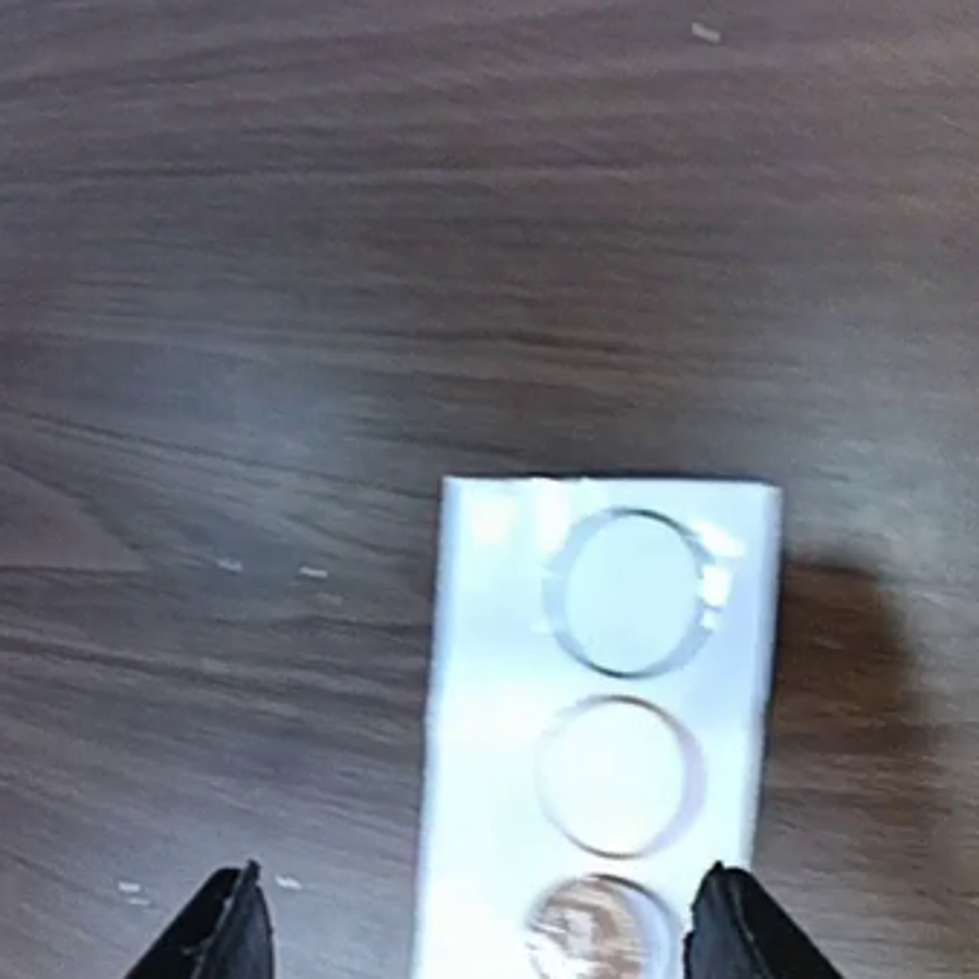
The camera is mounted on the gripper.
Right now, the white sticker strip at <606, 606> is 10cm from the gripper tips.
